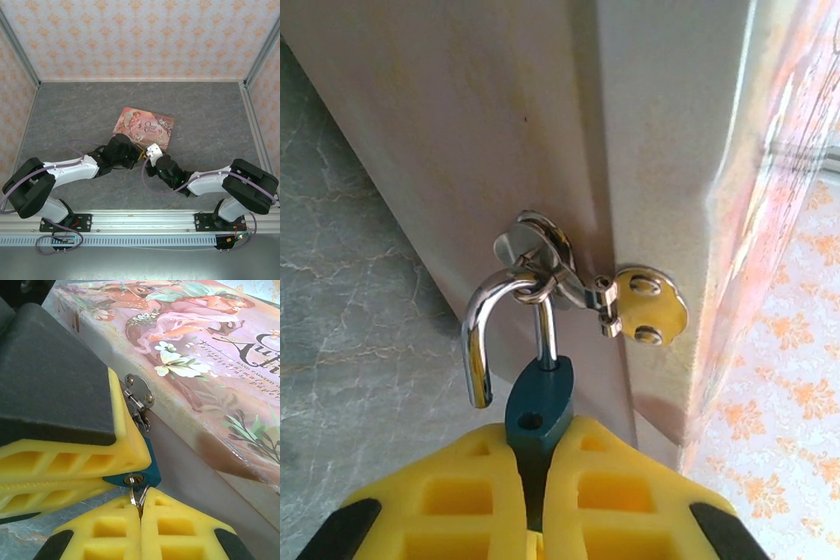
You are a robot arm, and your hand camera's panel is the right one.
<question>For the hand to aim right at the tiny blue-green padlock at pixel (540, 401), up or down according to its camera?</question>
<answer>up</answer>
